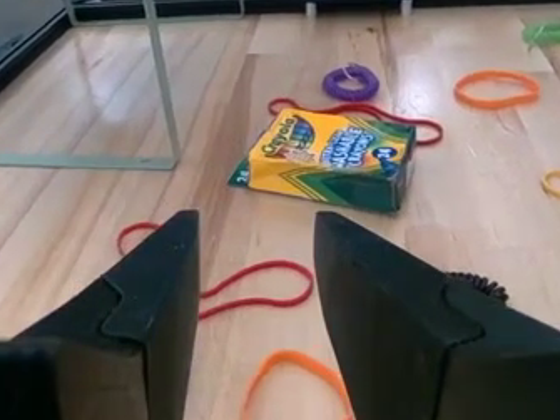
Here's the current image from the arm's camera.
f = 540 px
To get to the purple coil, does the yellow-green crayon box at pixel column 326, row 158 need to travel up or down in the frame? up
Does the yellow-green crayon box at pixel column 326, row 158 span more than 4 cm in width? Yes.
